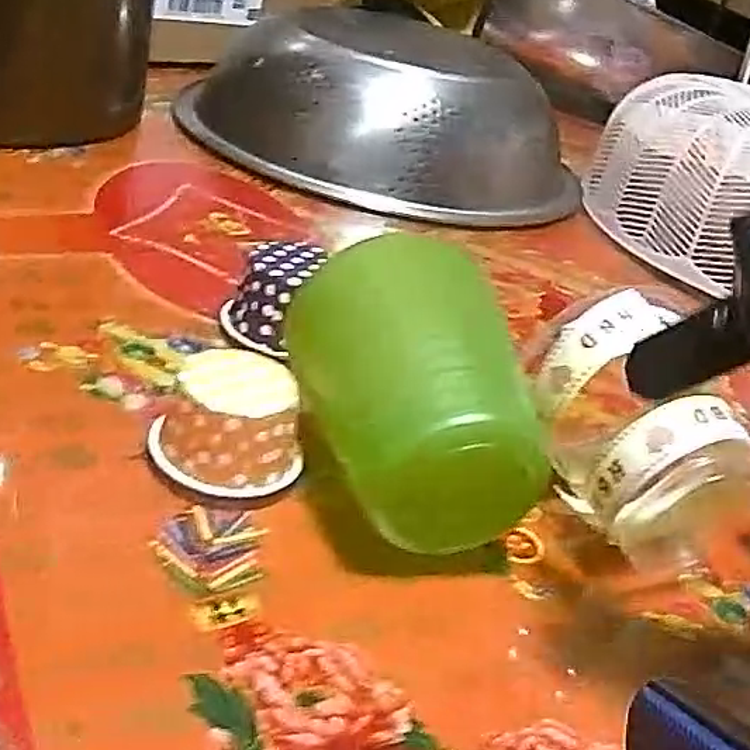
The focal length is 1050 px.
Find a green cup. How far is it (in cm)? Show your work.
Location: (403, 358)
Edge pixels: (363, 243), (469, 549)
Size in pixels = √((469 − 363)² + (549 − 243)²) = 324 px
Physical size ≈ 9.7 cm
Depth = focal length × physical size ÷ size in pixels = 1050 × 9.7 ÷ 324 = 31.4 cm
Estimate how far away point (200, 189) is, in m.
0.51
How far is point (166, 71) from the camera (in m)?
0.67
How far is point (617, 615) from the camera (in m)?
0.31
